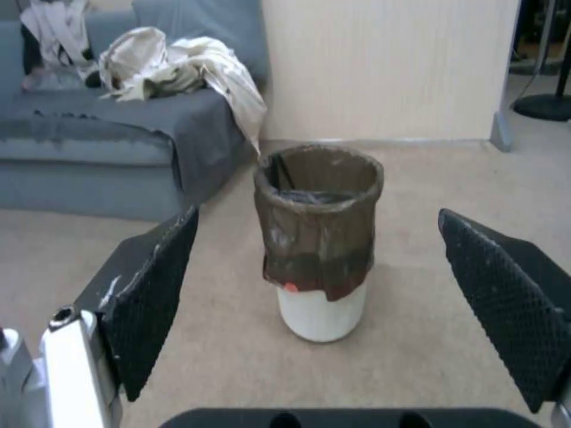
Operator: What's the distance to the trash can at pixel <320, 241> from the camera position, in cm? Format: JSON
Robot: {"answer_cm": 49.1}
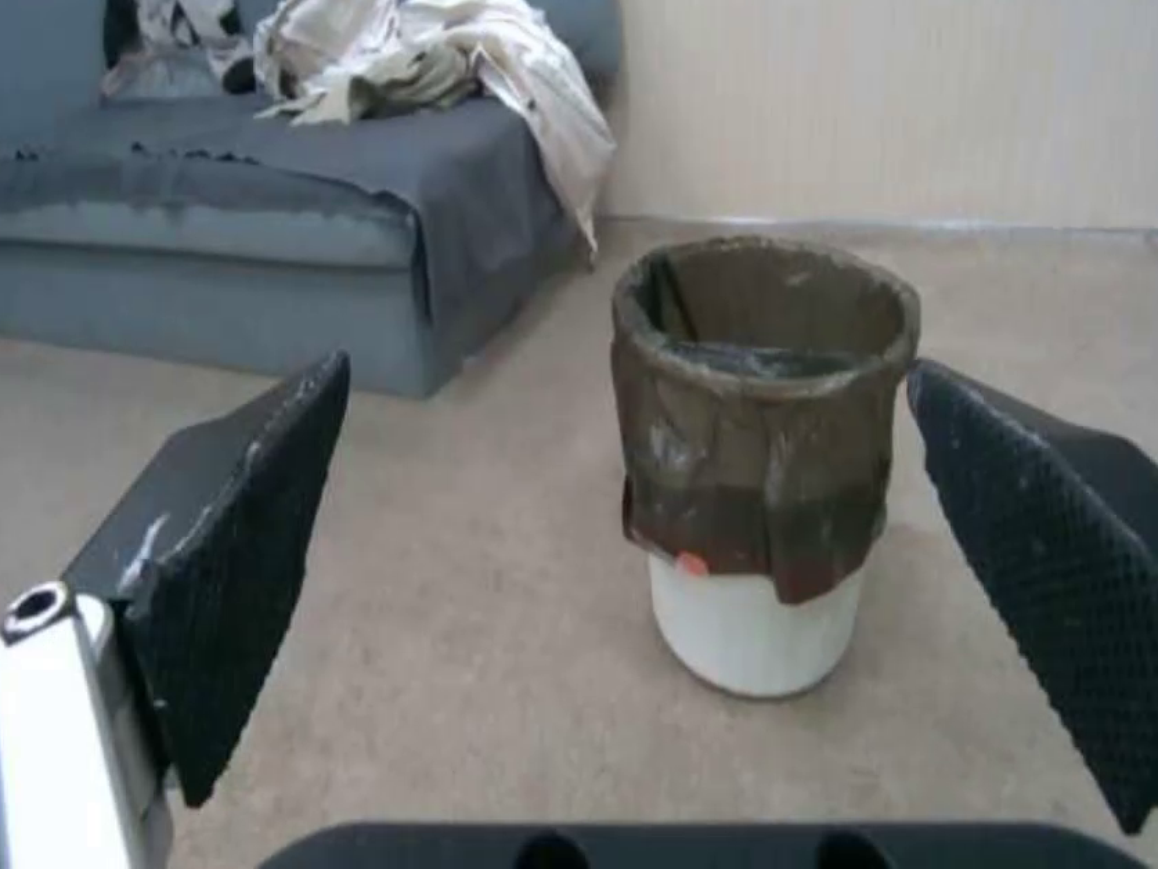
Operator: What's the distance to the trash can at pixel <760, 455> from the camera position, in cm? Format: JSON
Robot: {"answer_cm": 49.7}
